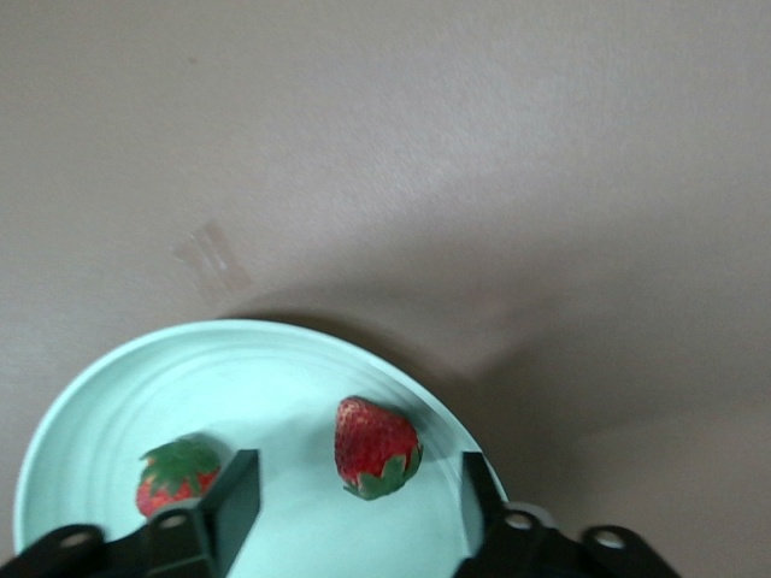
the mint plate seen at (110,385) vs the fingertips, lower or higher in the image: higher
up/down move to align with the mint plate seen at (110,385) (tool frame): up 2.5 centimetres
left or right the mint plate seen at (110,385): left
